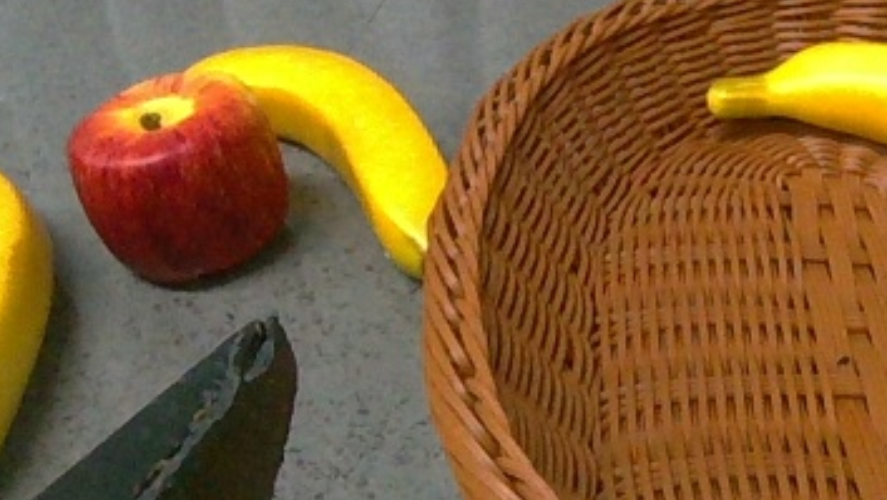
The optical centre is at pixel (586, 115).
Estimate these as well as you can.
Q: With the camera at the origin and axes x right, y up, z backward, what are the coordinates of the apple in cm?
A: (-13.3, -1.6, -32.2)
